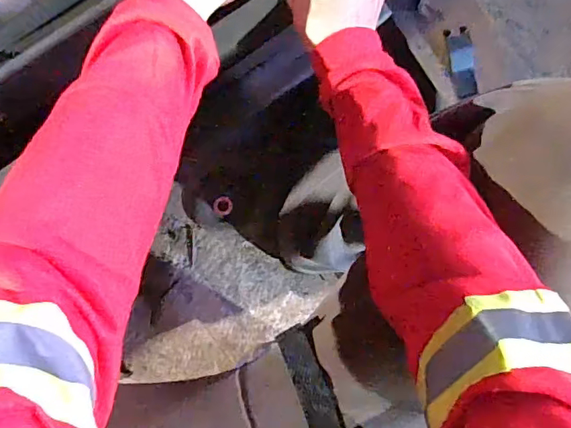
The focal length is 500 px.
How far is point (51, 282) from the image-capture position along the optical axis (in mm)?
257

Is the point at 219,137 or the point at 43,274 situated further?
the point at 219,137

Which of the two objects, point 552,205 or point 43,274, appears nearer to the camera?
point 43,274

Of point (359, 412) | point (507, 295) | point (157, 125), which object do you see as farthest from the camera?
point (359, 412)

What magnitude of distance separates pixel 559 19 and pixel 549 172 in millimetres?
596

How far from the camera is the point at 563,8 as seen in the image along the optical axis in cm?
77.6

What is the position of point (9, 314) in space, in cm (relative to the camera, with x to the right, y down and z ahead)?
(-12.2, 4.4, 23.3)

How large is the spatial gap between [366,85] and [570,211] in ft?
0.547

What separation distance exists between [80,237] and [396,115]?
0.219m

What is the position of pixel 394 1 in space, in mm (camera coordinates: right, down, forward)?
(126, -246, 554)

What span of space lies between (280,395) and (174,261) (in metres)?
0.405

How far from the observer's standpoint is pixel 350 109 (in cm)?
36.1

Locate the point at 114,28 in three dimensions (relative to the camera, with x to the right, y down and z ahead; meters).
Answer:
(-0.110, -0.120, 0.321)

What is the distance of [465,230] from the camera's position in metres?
0.321

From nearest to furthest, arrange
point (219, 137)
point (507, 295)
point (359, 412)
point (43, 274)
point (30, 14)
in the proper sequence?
1. point (43, 274)
2. point (507, 295)
3. point (359, 412)
4. point (30, 14)
5. point (219, 137)

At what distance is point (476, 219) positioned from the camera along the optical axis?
32.8 cm

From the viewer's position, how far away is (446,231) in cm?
32.0

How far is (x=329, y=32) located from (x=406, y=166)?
0.402 feet

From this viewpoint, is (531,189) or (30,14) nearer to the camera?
(531,189)

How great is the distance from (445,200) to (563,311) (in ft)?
0.318

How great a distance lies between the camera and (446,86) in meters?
0.557

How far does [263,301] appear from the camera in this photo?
2.510 feet

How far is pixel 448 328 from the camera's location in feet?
0.959
